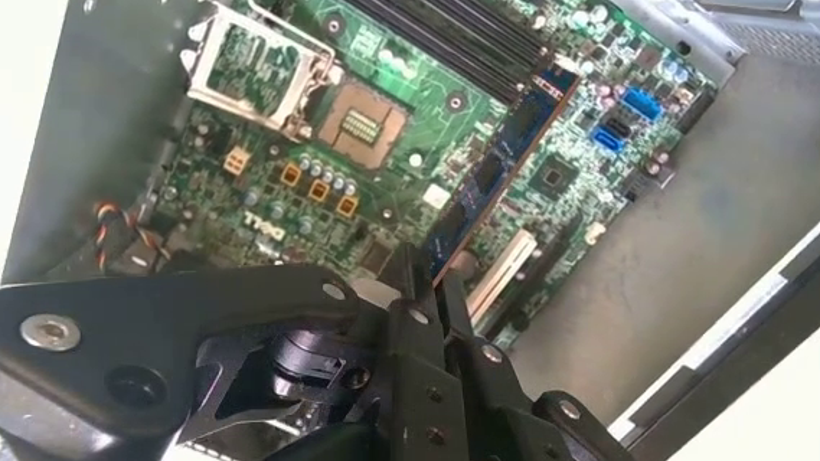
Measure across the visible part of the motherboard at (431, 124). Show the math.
Actual size ≈ 25.5 cm
Opposite edges: (195, 59), (652, 186)
Size in pixels = √((652 − 195)² + (186 − 59)²) = 474 px
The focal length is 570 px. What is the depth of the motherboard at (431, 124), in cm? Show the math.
Distance = focal length × actual size ÷ size in pixels = 570 × 25.5 ÷ 474 = 30.7 cm
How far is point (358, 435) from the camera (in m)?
0.09
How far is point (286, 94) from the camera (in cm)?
30.3
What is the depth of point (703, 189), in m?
0.28
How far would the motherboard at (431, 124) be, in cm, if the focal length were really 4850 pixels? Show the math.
Distance = focal length × actual size ÷ size in pixels = 4850 × 25.5 ÷ 474 = 260.9 cm
